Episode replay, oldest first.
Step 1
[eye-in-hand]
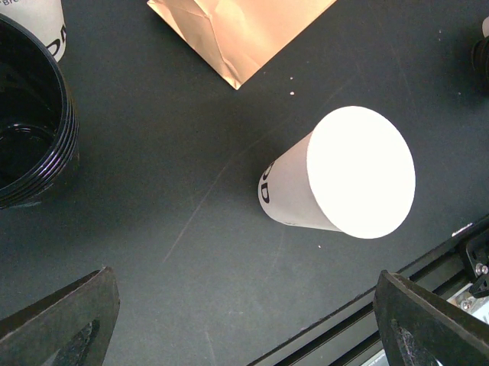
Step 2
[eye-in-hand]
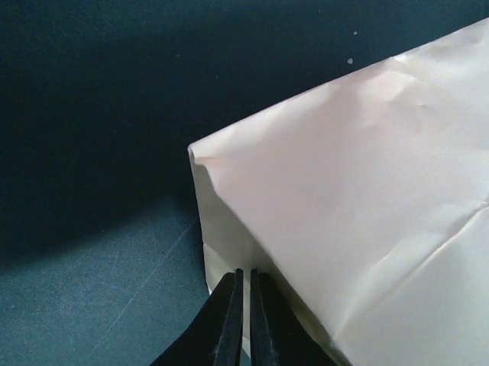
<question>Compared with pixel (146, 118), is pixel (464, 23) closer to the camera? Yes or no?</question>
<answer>no</answer>
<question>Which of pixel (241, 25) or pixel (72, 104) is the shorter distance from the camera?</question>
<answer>pixel (72, 104)</answer>
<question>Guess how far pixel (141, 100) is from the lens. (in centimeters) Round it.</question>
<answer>13 cm</answer>
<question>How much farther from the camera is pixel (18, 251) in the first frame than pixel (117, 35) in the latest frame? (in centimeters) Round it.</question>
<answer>10 cm</answer>
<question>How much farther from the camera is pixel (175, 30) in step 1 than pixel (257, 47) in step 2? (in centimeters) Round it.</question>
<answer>12 cm</answer>
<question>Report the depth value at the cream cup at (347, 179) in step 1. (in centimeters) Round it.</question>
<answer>19 cm</answer>
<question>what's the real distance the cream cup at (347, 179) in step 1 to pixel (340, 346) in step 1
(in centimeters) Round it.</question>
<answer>19 cm</answer>
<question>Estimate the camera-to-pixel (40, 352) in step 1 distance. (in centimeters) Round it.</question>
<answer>6 cm</answer>
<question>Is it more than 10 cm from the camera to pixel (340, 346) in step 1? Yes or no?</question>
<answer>yes</answer>
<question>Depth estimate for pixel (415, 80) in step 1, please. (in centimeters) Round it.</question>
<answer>39 cm</answer>
